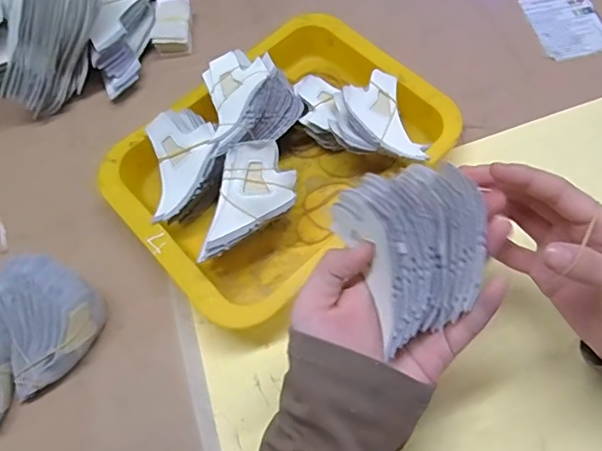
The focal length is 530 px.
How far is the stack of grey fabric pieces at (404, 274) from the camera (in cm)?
28.8
